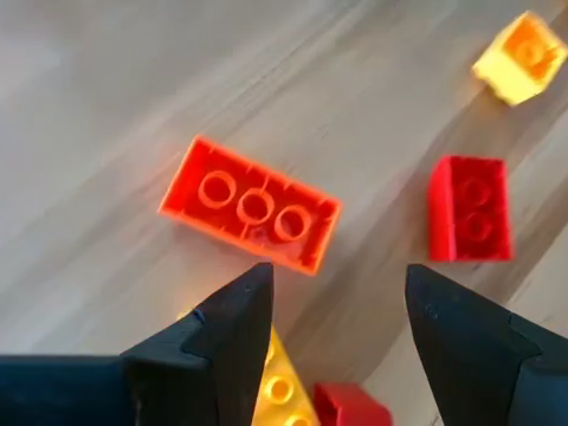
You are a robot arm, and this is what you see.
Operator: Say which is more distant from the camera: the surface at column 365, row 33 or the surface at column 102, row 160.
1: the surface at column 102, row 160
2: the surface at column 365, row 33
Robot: 2
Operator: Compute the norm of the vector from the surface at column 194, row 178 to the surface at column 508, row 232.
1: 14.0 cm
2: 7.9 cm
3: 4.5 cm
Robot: 1
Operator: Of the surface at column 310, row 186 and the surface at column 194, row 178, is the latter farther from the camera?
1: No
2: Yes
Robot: 1
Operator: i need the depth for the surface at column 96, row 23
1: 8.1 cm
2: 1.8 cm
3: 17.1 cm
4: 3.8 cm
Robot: 3
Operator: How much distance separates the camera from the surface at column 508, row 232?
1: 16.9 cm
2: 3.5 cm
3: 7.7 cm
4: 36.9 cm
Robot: 1
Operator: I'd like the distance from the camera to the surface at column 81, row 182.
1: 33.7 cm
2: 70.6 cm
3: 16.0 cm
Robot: 3
